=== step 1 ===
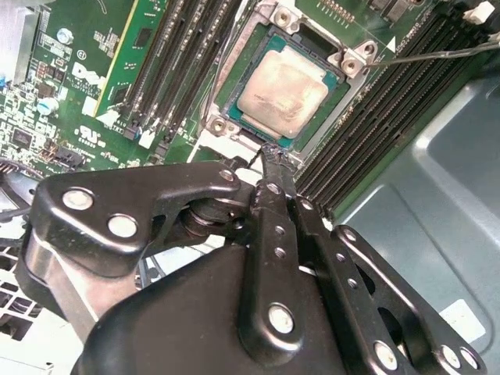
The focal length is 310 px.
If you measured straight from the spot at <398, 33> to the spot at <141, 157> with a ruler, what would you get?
around 17.2 cm
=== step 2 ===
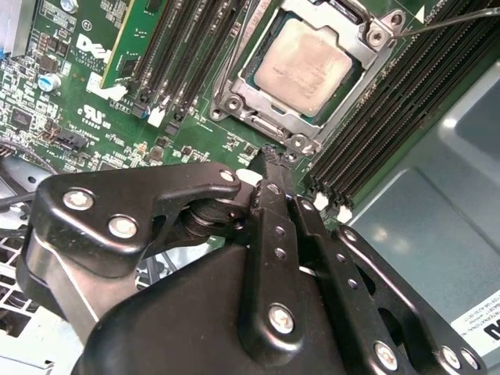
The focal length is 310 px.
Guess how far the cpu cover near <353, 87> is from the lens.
around 17.8 cm
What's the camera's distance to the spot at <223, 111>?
around 18.6 cm
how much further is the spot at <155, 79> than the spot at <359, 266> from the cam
around 6.6 cm
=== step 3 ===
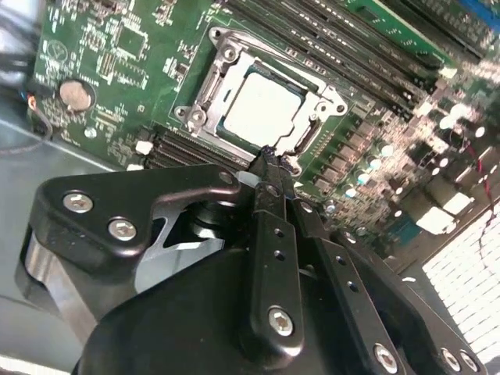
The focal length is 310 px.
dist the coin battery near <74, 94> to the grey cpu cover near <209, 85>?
around 9.0 cm
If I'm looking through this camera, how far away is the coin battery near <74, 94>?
around 20.3 cm
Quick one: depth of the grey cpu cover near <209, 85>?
around 19.8 cm
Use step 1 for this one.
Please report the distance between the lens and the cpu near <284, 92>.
around 17.8 cm
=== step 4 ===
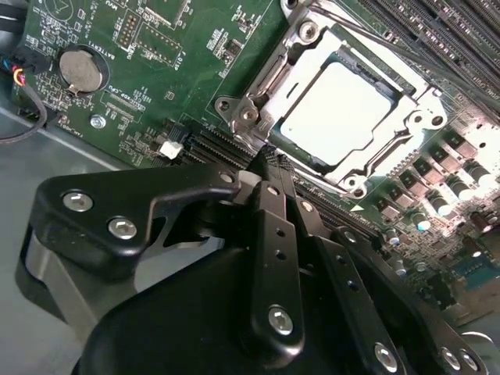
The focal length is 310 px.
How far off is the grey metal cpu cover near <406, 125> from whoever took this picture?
around 15.4 cm
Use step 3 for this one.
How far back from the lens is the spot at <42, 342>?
around 12.2 cm
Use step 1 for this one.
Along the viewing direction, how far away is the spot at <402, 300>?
around 9.6 cm
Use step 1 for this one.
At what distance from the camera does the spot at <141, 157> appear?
around 21.0 cm
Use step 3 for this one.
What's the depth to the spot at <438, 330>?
around 8.5 cm
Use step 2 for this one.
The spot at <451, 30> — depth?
around 16.3 cm
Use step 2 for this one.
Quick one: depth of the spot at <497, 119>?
around 16.1 cm
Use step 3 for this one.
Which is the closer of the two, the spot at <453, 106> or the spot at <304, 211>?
the spot at <304, 211>
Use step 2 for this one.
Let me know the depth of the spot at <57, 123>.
around 19.1 cm
